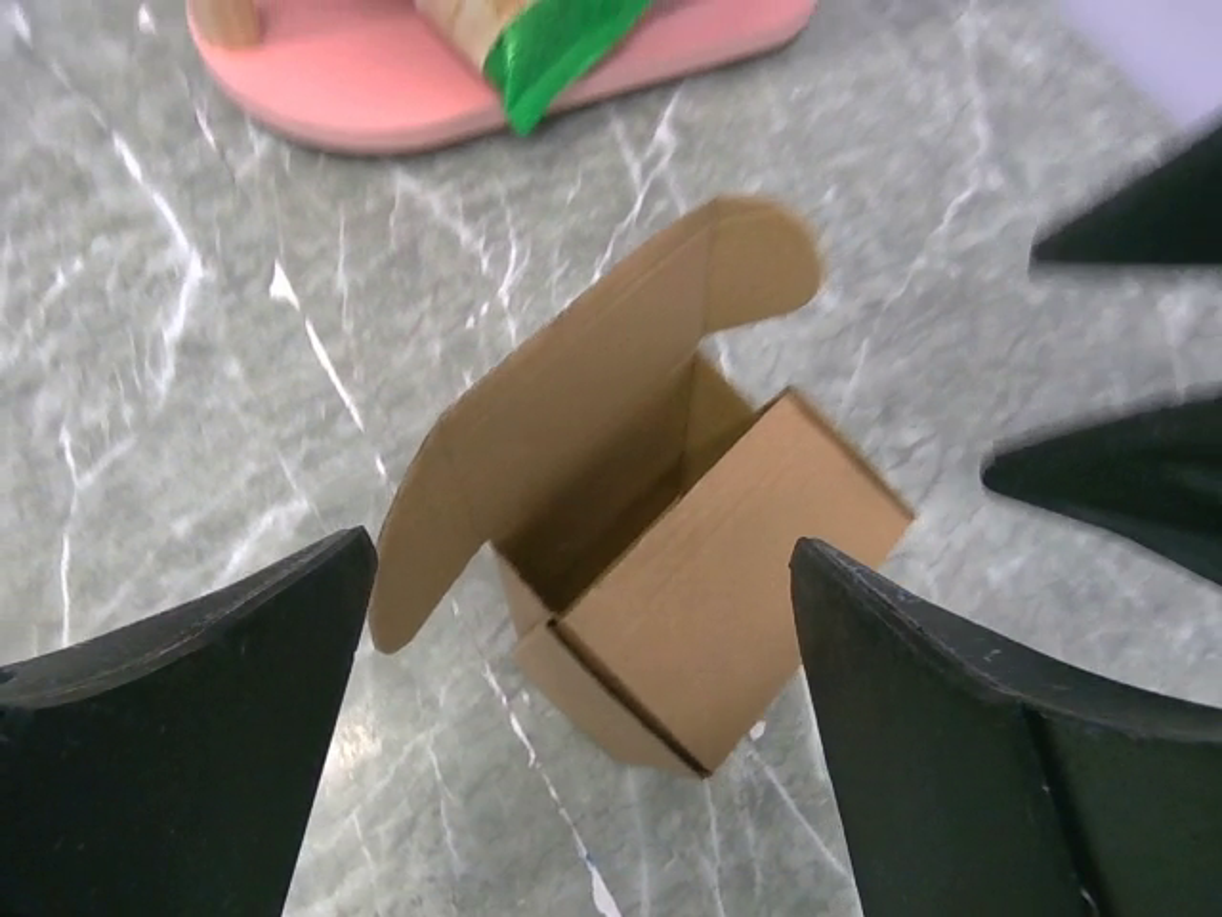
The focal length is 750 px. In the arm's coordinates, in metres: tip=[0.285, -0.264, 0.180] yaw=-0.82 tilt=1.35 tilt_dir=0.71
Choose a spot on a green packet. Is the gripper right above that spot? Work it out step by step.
Green packet: pixel (531, 48)
Going straight down, the gripper lands at: (541, 637)
Gap right in the image: about -0.018 m
Gap up in the image: about 0.292 m
Image right, in the arm's axes = (cos(yaw), sin(yaw)) = (cos(-0.82), sin(-0.82)) = (0.682, -0.731)
Image up, in the arm's axes = (-sin(yaw), cos(yaw)) = (0.731, 0.682)
Move = gap right * image right + gap up * image up = -0.018 * (0.682, -0.731) + 0.292 * (0.731, 0.682) = (0.201, 0.212) m
New position = tip + move = (0.285, -0.264) + (0.201, 0.212) = (0.486, -0.052) m
Length of the move = sqrt(0.201^2 + 0.212^2) = 0.292 m
Lined up (within 0.02 m)? 0.292 >= 0.02, so no
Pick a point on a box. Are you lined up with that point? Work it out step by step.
Box: pixel (642, 505)
Going straight down, the gripper lands at: (541, 637)
Gap right in the image: about 0.045 m
Gap up in the image: about 0.073 m
Image right, in the arm's axes = (cos(yaw), sin(yaw)) = (cos(-0.82), sin(-0.82)) = (0.682, -0.731)
Image up, in the arm's axes = (-sin(yaw), cos(yaw)) = (0.731, 0.682)
Move = gap right * image right + gap up * image up = 0.045 * (0.682, -0.731) + 0.073 * (0.731, 0.682) = (0.084, 0.017) m
New position = tip + move = (0.285, -0.264) + (0.084, 0.017) = (0.369, -0.247) m
Length of the move = sqrt(0.084^2 + 0.017^2) = 0.086 m
Lined up (within 0.02 m)? 0.086 >= 0.02, so no
